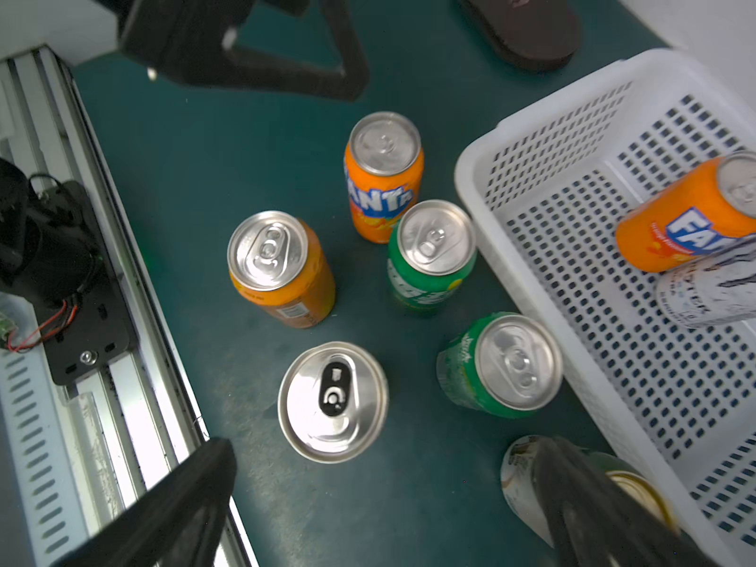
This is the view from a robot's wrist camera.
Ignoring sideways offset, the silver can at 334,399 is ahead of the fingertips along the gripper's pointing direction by 2.2 inches.
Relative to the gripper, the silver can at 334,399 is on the left.
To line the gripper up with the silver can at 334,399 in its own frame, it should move 0.9 inches left and 1.4 inches down.
